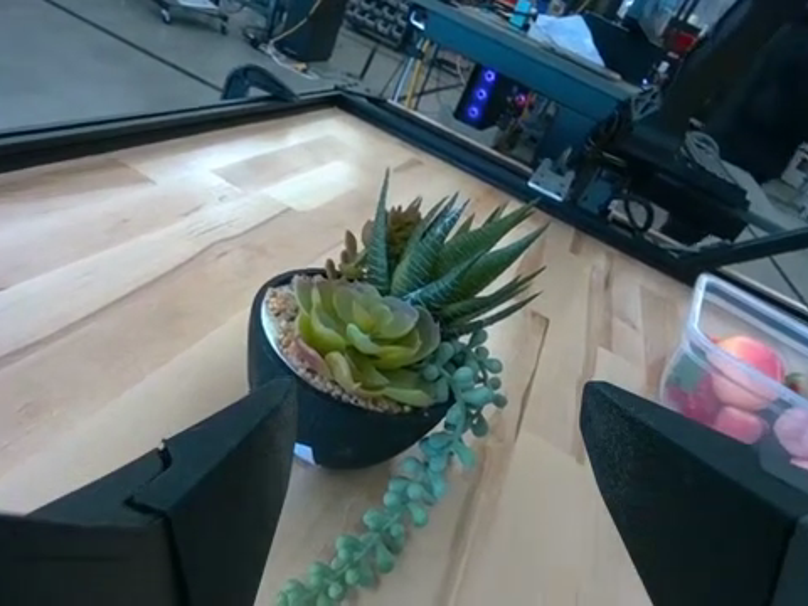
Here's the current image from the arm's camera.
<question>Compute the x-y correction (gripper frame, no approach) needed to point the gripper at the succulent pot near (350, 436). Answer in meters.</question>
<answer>left: 0.027 m, down: 0.067 m</answer>
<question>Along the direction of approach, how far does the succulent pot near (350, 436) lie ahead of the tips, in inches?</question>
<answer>3.6 in</answer>
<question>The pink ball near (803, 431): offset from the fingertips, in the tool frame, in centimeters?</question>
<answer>right: 25.2 cm, down: 13.6 cm, forward: 20.1 cm</answer>
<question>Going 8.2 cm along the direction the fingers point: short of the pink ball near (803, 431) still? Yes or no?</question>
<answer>yes</answer>
